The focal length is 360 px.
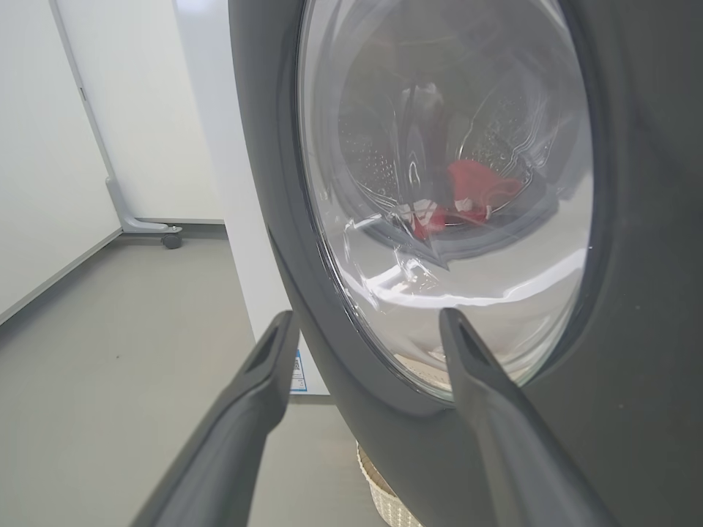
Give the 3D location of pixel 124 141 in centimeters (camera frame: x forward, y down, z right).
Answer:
(96.1, -32.9, -61.1)

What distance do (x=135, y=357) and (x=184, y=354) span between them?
0.304ft

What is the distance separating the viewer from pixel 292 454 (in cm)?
52.2

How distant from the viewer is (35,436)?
1.819 feet

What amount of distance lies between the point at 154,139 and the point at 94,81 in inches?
7.28

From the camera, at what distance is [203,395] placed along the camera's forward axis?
614 mm

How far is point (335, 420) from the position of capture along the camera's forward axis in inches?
22.45

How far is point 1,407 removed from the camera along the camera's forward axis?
60.3 centimetres

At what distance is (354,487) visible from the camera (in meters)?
0.484

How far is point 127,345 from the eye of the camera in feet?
2.387

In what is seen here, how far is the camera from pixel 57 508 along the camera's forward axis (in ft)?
1.518

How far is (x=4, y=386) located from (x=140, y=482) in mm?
380

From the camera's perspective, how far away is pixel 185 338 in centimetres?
73.9

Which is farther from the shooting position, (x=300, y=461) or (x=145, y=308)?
(x=145, y=308)

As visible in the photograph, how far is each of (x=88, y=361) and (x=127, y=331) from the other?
0.296ft

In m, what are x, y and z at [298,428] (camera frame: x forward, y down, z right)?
(0.559, 0.253, -0.082)

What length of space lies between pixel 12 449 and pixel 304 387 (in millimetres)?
448

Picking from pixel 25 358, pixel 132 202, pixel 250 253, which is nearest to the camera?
pixel 250 253

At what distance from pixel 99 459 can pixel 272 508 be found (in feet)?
0.891

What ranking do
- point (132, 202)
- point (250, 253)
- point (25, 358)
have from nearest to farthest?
point (250, 253)
point (25, 358)
point (132, 202)

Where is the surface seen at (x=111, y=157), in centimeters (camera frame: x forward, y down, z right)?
(99.0, -29.4, -66.5)

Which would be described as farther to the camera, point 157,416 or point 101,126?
point 101,126

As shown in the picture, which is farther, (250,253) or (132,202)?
(132,202)
